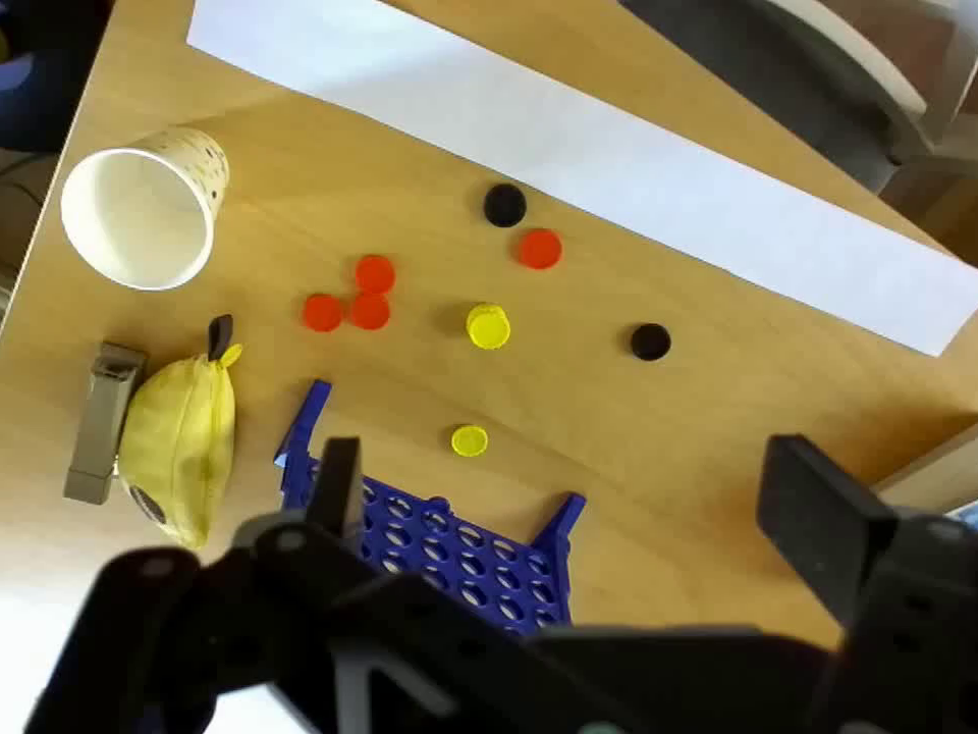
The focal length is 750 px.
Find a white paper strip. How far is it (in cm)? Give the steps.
Pixel: (585, 153)
Edge pixels: (570, 204), (611, 106)
Size in the image = sqrt((611 - 570)**2 + (204 - 106)**2) = 106 px
Actual size ~ 7.2 cm
Depth = focal length * actual size / size in the image = 750 * 7.2 / 106 = 50.9 cm
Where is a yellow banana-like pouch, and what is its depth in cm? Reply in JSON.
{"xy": [181, 450], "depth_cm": 62.8}
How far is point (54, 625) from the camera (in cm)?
81.8
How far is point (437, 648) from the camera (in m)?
0.084
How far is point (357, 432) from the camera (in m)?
0.672
